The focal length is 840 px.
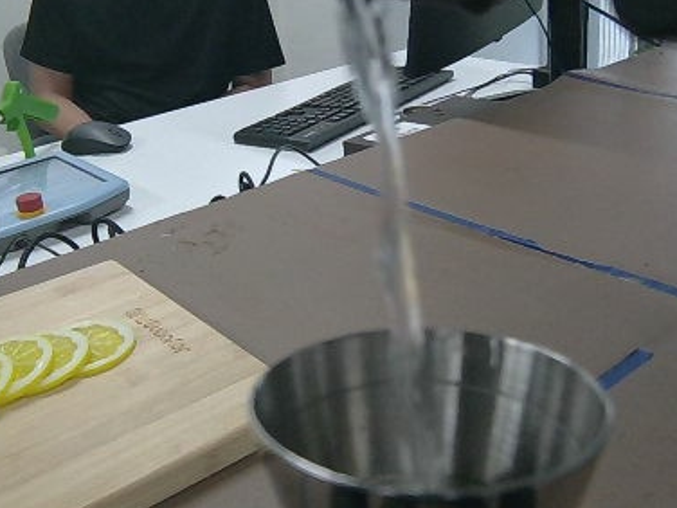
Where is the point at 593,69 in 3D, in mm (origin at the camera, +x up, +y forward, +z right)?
(236, 1059, 326)

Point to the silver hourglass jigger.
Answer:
(433, 487)

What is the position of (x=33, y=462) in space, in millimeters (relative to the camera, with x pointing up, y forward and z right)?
(-96, 392, -141)

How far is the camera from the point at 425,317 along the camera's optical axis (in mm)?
518

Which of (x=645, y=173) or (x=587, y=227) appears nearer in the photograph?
(x=587, y=227)

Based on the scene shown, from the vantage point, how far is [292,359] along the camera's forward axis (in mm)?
252

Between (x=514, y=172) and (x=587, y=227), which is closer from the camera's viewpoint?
(x=587, y=227)

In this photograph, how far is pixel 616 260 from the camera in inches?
22.29

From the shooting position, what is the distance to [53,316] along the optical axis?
1.722 feet

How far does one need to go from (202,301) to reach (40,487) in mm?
206

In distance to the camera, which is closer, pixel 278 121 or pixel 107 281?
pixel 107 281

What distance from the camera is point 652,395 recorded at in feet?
1.392

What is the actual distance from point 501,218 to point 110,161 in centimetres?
74.2

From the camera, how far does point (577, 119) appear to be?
0.868 meters

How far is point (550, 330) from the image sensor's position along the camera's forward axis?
0.491 meters

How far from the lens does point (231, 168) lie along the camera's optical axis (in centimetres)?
113.8

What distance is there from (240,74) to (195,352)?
4.409 feet

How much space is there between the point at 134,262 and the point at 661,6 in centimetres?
58.2
